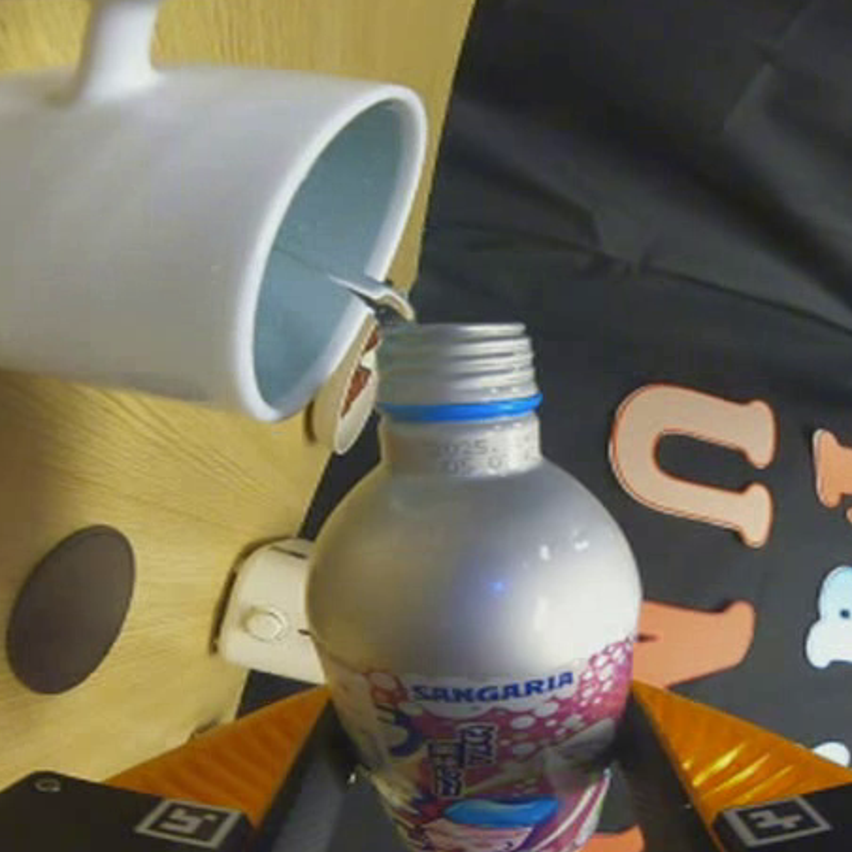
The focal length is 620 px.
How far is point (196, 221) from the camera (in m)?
0.070
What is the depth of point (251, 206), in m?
0.070
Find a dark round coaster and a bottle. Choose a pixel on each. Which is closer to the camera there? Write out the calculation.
Dark round coaster: at (80, 585), depth: about 20.0 cm
Bottle: at (474, 566), depth: about 9.7 cm
Comparison: 9.7 < 20.0
Closer to the camera: bottle
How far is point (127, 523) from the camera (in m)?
0.235
